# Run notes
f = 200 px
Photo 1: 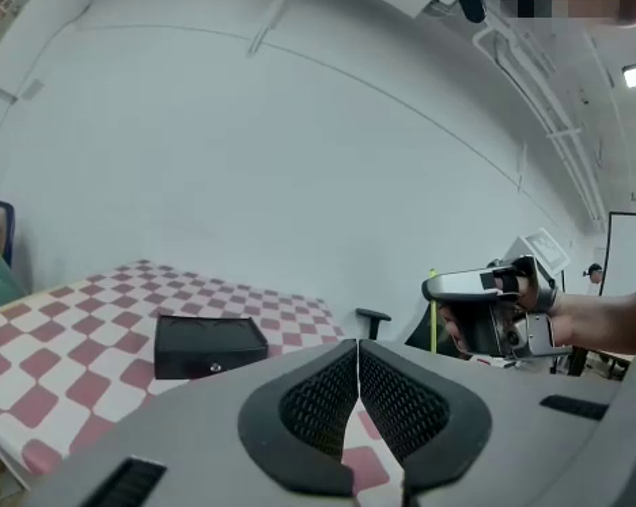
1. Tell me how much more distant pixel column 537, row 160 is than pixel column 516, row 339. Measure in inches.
Around 51.0 inches.
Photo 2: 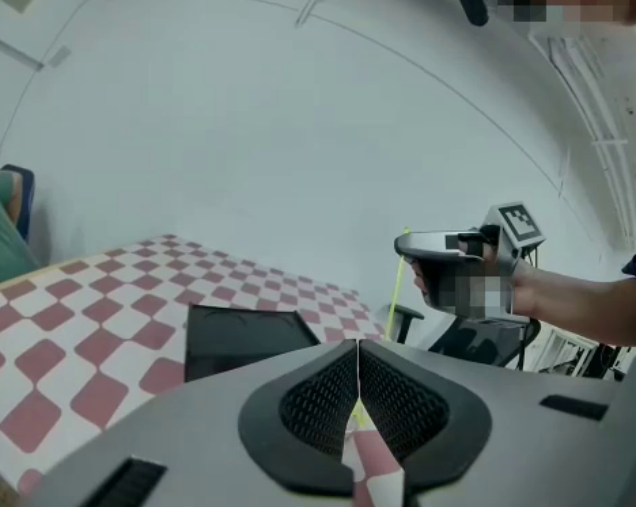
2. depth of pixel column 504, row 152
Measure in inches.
Around 38.1 inches.
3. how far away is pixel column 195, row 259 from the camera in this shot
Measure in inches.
Around 31.4 inches.
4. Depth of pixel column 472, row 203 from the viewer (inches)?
Around 40.5 inches.
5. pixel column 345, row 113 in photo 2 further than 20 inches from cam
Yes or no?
Yes.
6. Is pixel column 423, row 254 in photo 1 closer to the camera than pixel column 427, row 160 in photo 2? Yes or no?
No.
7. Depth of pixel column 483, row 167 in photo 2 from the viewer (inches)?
Around 38.6 inches.
